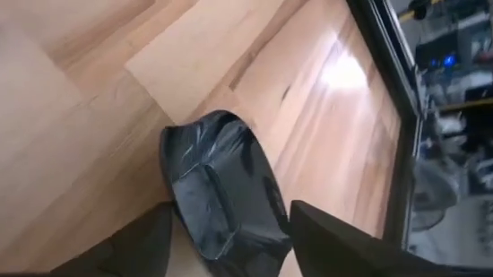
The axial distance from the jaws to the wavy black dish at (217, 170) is 1.7 centimeters.
